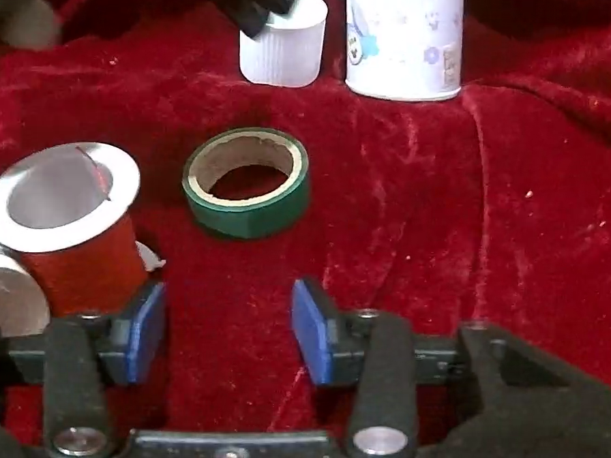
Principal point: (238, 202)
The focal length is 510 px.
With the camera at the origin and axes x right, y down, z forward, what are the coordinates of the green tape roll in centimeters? (0.8, 1.3, 18.1)
